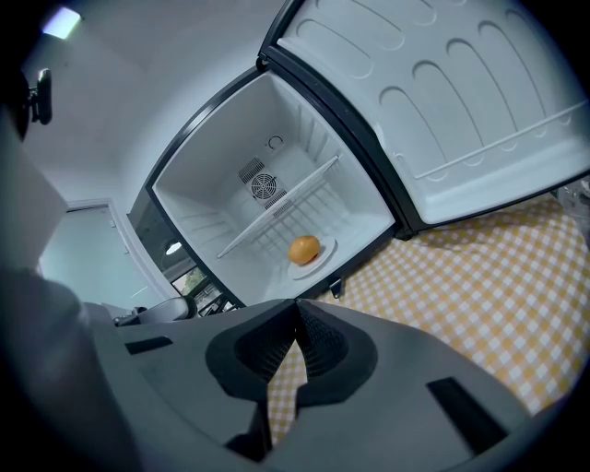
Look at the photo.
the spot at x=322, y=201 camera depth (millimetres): 460
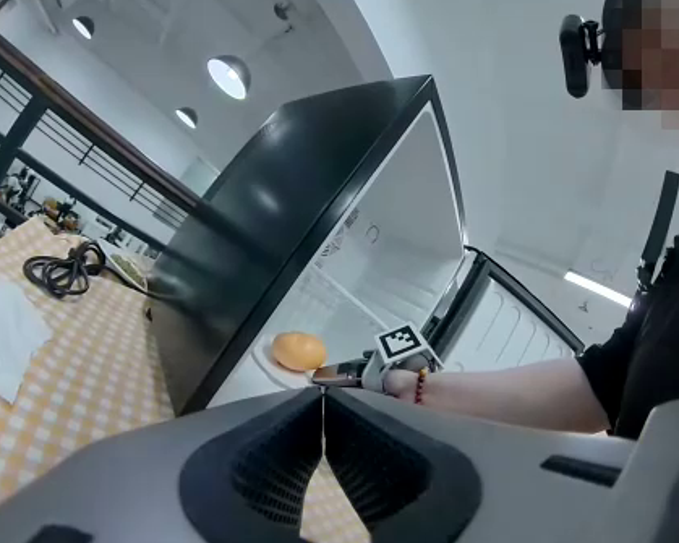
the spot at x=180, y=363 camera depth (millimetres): 221
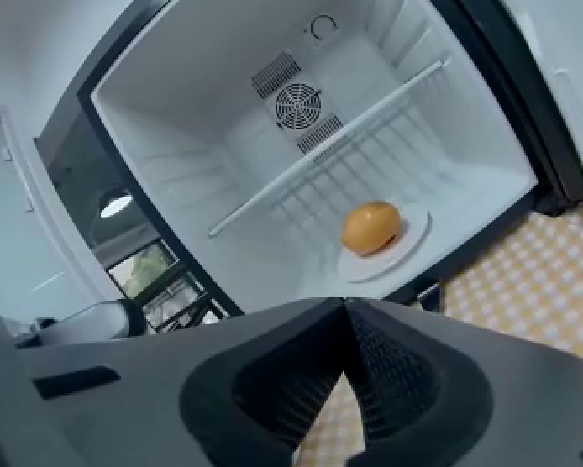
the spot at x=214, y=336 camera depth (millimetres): 84
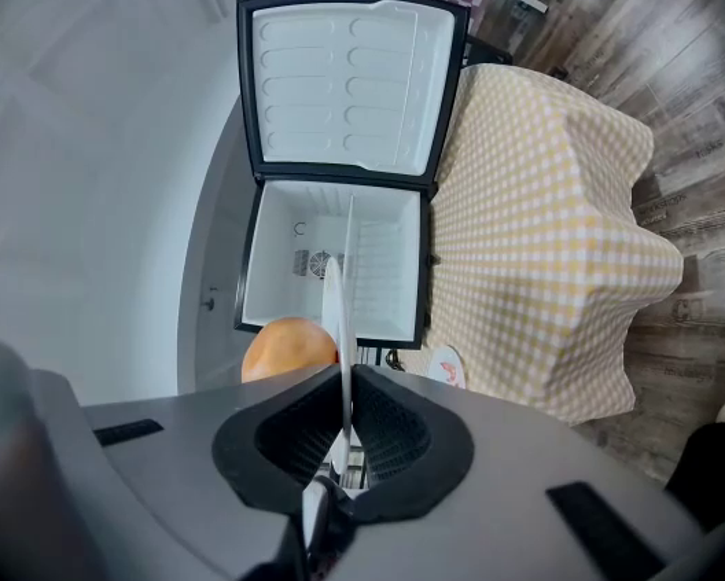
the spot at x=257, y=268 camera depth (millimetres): 515
